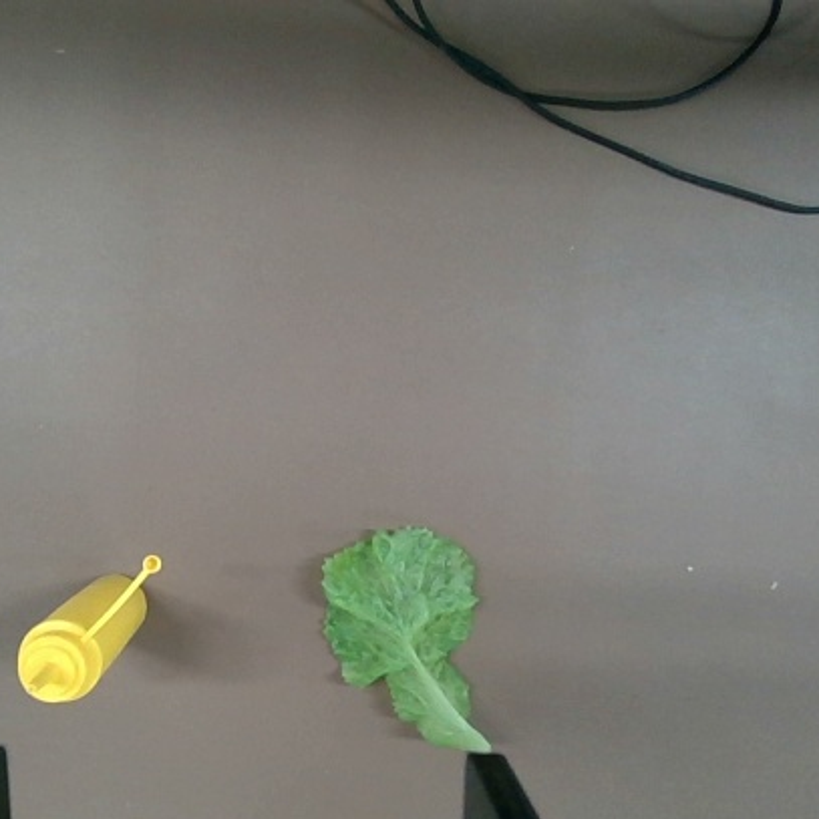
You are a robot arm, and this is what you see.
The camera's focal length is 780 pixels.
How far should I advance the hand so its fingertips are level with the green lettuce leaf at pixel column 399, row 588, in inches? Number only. 15.3
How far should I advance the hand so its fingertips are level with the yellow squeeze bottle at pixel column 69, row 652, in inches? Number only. 10.1
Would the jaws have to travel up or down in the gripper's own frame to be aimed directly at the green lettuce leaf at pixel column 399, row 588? down
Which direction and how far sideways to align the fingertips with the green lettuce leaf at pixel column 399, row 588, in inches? 3.5 right
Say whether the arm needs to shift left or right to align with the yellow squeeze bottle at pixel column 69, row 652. left
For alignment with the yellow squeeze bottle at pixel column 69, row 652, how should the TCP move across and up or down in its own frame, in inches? 4.3 left, 2.4 down
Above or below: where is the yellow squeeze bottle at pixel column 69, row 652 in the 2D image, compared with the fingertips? above
